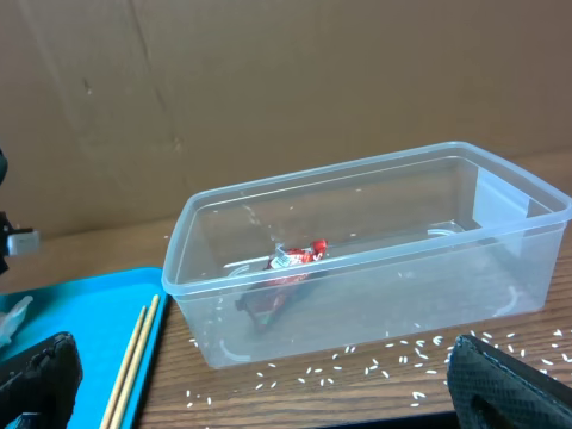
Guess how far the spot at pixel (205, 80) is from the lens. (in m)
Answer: 0.552 m
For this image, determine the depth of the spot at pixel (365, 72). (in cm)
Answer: 55.7 cm
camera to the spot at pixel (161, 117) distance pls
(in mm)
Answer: 573 mm
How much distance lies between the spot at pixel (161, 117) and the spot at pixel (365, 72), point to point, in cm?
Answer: 30.6 cm
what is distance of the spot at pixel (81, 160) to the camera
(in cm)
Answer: 59.8 cm
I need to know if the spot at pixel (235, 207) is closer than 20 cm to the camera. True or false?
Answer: False
